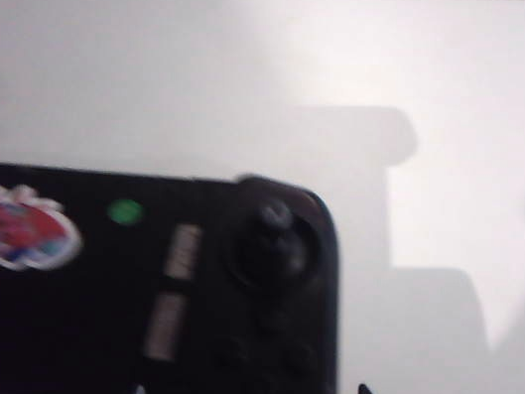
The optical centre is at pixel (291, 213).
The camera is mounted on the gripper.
Output the position of the remote control minus the position of the fingertips, along camera axes x right, y down, z forward, in centimeters.
(-2.3, -1.4, 4.2)
Estimate the position of the reddish sticker with respect to the gripper's fingertips: three numbers x, y, z in centimeters, camera axes x right, y down, z forward.
(-8.2, -3.2, 5.6)
